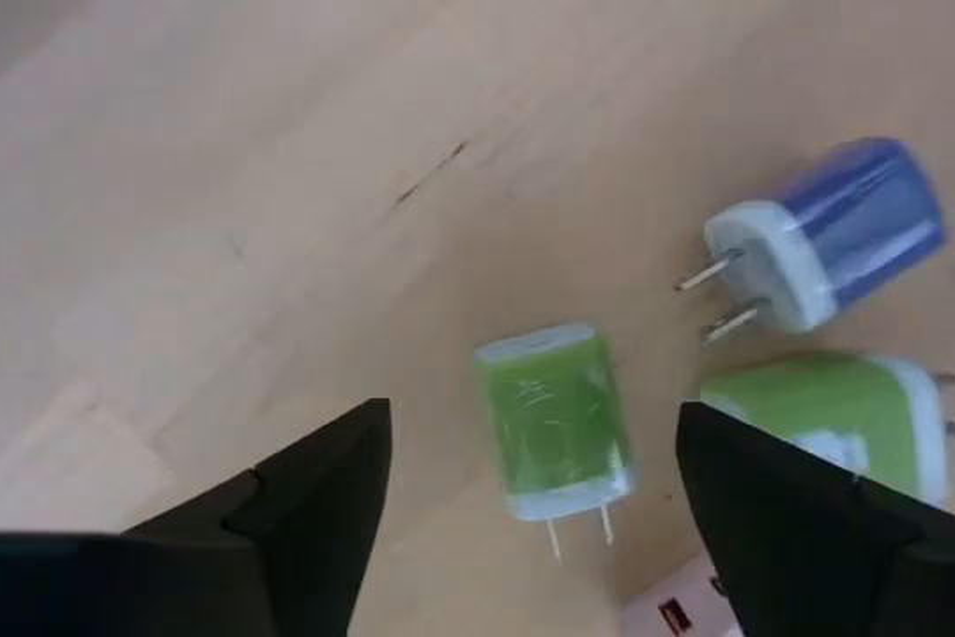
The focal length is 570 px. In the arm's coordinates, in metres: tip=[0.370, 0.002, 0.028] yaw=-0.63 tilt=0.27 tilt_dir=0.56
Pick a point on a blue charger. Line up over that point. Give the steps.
Blue charger: at (828, 230)
Where the gripper would land: (515, 400)
Gap right in the picture ≈ 0.058 m
Gap up in the picture ≈ 0.036 m
Picture right, in the arm's axes = (cos(yaw), sin(yaw)) = (cos(-0.63), sin(-0.63)) = (0.808, -0.589)
Picture up, in the arm's axes = (-sin(yaw), cos(yaw)) = (0.589, 0.808)
Move = gap right × picture right + gap up × picture up = 0.058 × (0.808, -0.589) + 0.036 × (0.589, 0.808) = (0.068, -0.005) m
Goal = tip + move = (0.370, 0.002) + (0.068, -0.005) = (0.438, -0.003) m
Length of the move = √(0.068² + (-0.005)²) = 0.068 m
Lined up to begin with (within 0.02 m)? 0.068 ≥ 0.02, so no
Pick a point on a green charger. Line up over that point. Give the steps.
Green charger: at (552, 422)
Where the gripper would land: (515, 400)
Gap right in the picture ≈ 0.008 m
Gap up in the picture ≈ -0.004 m
Picture right, in the arm's axes = (cos(yaw), sin(yaw)) = (cos(-0.63), sin(-0.63)) = (0.808, -0.589)
Picture up, in the arm's axes = (-sin(yaw), cos(yaw)) = (0.589, 0.808)
Move = gap right × picture right + gap up × picture up = 0.008 × (0.808, -0.589) + (-0.004) × (0.589, 0.808) = (0.004, -0.008) m
Goal = tip + move = (0.370, 0.002) + (0.004, -0.008) = (0.374, -0.006) m
Length of the move = √(0.004² + (-0.008)²) = 0.009 m
Lined up to begin with (within 0.02 m)? 0.009 < 0.02, so yes
